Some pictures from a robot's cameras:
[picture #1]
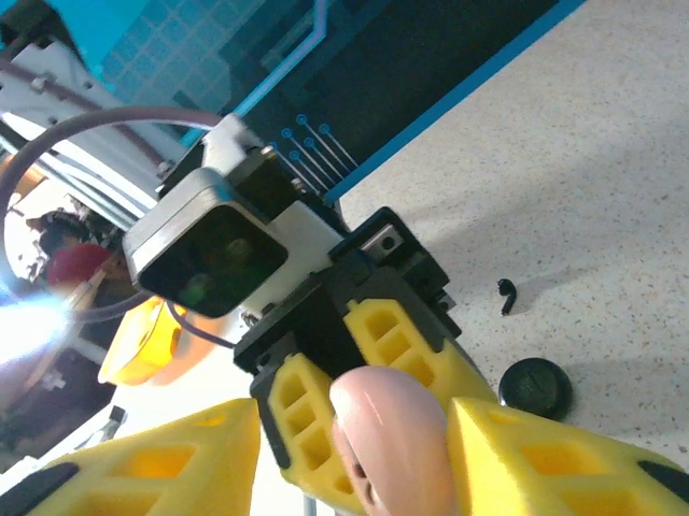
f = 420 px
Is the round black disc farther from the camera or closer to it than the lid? farther
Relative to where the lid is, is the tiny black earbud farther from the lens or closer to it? farther
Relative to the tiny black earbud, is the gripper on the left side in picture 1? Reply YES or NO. YES.
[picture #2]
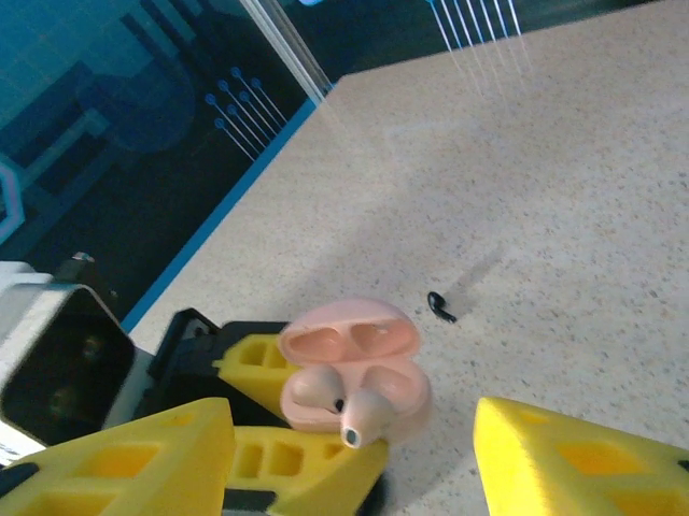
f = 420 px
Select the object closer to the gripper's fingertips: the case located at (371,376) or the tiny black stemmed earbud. case
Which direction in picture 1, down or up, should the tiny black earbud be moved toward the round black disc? down
